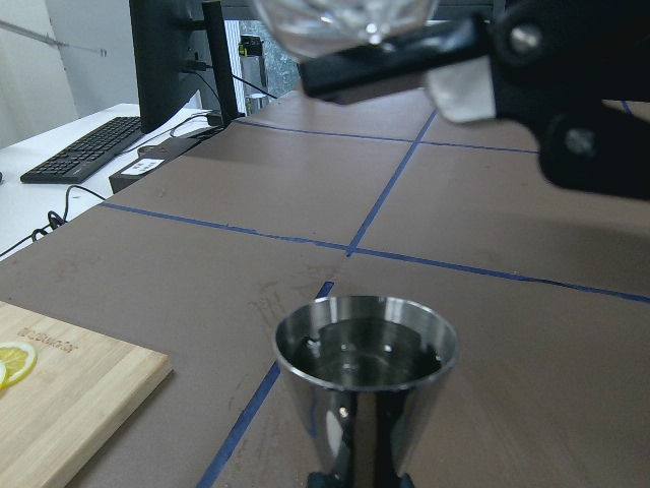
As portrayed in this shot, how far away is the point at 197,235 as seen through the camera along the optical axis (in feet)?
2.023

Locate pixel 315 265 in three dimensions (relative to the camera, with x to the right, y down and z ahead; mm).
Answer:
(-12, 22, 549)

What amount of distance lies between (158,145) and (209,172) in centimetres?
29.8

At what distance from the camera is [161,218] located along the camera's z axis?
2.170 feet

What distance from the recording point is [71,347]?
420mm

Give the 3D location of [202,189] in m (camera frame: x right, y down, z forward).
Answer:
(-0.192, -0.089, 0.737)

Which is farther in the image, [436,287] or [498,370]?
[436,287]

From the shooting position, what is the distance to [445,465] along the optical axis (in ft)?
1.084

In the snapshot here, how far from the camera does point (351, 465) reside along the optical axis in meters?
0.121

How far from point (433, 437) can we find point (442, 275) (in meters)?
0.212

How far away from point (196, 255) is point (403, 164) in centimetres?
39.7

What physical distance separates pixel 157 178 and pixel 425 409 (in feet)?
2.448

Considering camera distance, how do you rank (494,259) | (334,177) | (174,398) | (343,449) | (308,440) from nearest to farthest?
(343,449) < (308,440) < (174,398) < (494,259) < (334,177)

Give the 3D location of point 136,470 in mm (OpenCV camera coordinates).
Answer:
(-134, 159, 334)

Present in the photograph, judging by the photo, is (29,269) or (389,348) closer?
(389,348)

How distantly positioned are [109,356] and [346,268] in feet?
0.849

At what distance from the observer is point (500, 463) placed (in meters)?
0.330

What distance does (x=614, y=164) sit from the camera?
0.442 feet

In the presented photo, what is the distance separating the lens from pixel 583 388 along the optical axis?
1.255 ft

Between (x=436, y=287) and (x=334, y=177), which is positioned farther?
(x=334, y=177)

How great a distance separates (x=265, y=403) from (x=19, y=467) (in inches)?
6.83

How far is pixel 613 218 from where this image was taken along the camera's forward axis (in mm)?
619

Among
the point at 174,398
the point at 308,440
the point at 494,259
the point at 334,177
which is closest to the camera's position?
the point at 308,440
